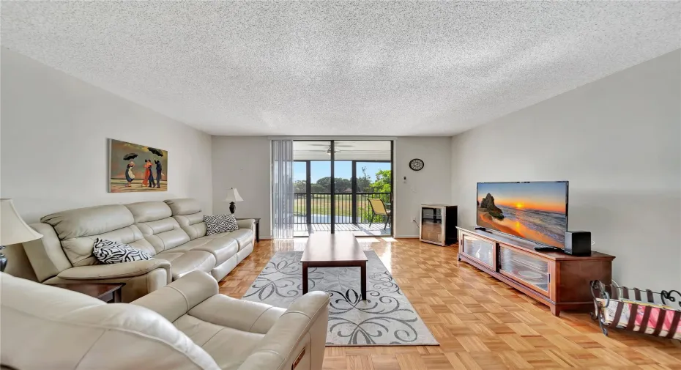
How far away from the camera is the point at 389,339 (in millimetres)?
1933

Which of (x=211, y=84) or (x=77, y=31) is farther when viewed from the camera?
(x=211, y=84)

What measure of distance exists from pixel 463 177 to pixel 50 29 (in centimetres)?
551

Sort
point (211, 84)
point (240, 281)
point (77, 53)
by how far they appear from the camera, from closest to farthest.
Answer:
point (77, 53), point (211, 84), point (240, 281)

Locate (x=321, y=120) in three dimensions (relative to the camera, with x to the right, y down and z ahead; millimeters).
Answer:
(-299, -994, 3975)

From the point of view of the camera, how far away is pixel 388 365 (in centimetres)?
167

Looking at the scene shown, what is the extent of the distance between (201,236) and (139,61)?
238cm

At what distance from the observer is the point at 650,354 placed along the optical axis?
176cm

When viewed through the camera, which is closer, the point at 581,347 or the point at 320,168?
the point at 581,347

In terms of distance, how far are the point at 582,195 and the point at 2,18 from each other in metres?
4.77

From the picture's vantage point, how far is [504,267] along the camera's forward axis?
2984 millimetres

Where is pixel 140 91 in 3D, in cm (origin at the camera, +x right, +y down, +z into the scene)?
(-216, -100, 278)

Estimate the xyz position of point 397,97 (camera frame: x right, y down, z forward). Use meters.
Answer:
(0.66, -1.00, 2.95)

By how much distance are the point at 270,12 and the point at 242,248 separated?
3050 millimetres

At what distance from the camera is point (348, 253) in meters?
2.82

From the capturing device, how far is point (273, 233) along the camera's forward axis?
17.7 feet

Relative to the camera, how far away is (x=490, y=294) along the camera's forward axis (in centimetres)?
272

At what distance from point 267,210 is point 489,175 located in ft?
13.7

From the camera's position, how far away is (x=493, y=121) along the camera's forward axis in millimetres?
4102

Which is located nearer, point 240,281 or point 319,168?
point 240,281

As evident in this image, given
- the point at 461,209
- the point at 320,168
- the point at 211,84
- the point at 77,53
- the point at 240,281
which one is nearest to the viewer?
the point at 77,53

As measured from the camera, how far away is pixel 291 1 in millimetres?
1418

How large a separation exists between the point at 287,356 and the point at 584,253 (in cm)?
278
